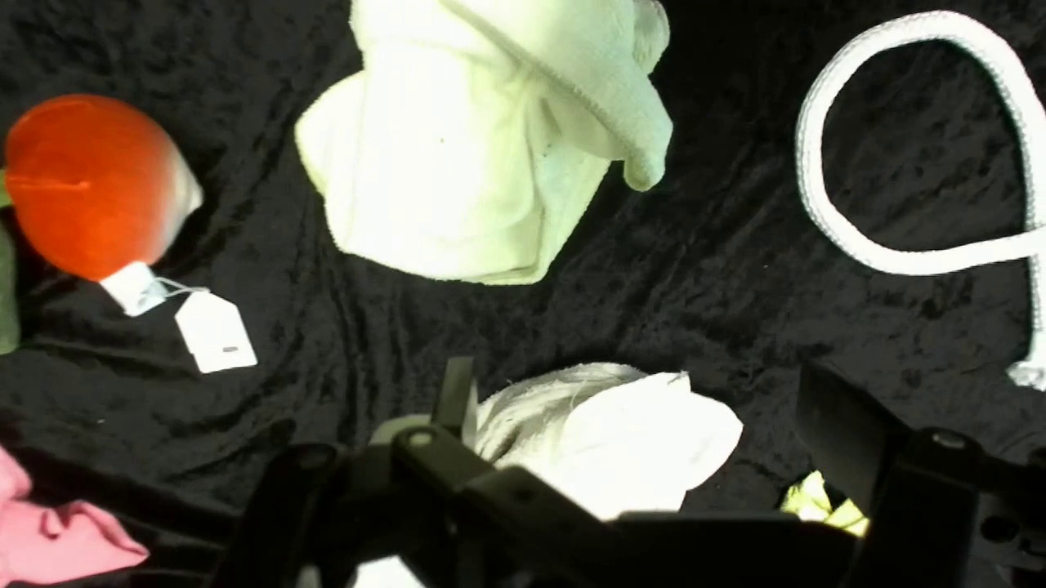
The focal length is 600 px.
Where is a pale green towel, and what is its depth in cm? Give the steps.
Pixel: (458, 155)
Edge pixels: (296, 142), (669, 142)
Apparent size = 669 - 296 = 373 px
Physical size ~ 18.7 cm
Depth = focal length * physical size / apparent size = 600 * 18.7 / 373 = 30.1 cm
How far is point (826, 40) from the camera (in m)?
0.331
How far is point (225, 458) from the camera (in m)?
0.384
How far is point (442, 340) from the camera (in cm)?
37.2
